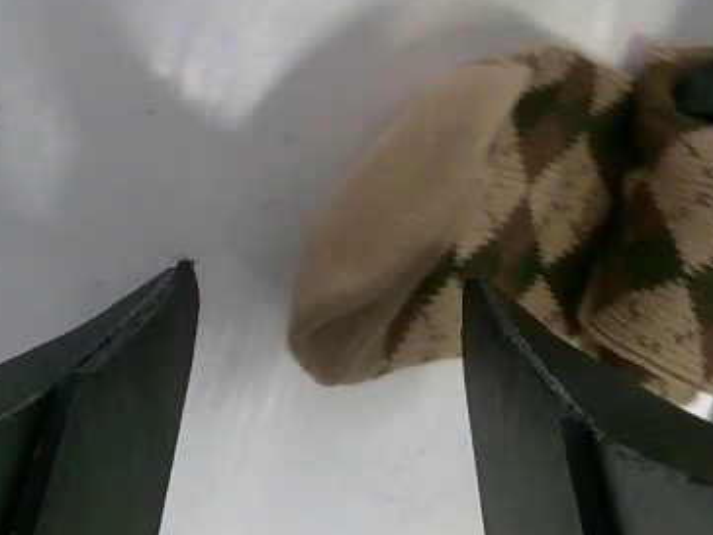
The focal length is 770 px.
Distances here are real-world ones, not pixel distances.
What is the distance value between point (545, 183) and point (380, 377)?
0.197 feet

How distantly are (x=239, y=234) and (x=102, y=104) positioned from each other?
0.037m

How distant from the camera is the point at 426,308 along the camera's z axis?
0.165m

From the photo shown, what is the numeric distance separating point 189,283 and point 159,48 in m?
0.043

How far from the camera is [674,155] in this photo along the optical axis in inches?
6.58

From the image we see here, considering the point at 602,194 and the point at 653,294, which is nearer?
the point at 653,294

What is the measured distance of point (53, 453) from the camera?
8.3 centimetres

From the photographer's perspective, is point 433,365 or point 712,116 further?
point 433,365

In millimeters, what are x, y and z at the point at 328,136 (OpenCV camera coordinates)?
(-6, -27, 156)

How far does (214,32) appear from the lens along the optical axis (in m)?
0.136

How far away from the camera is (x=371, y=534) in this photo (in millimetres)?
204

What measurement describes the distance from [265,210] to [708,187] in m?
0.094

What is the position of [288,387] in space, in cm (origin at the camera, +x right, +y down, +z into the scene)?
(-1.5, 2.6, 17.4)

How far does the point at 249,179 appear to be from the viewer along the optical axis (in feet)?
0.494

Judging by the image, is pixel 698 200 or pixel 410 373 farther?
pixel 410 373

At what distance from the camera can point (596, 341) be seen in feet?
0.580

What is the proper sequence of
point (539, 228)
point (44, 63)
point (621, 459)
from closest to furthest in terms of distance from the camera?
point (621, 459)
point (44, 63)
point (539, 228)

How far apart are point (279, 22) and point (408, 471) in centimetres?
11.9

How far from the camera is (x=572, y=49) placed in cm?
17.7

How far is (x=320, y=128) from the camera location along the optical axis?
0.154 metres

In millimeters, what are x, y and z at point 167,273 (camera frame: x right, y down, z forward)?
(-35, 1, 142)

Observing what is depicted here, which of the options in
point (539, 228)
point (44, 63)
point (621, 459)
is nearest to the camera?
point (621, 459)

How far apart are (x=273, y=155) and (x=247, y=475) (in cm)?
7.4
